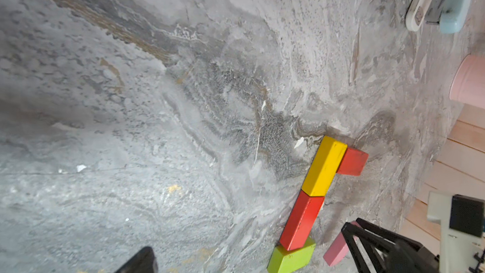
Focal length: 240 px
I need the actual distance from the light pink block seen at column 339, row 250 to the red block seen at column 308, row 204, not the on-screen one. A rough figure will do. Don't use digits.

eleven centimetres

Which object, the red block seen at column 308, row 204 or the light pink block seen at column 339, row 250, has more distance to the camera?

the light pink block

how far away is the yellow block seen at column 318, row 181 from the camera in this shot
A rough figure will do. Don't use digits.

twenty-four centimetres

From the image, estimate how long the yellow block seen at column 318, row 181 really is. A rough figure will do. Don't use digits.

six centimetres

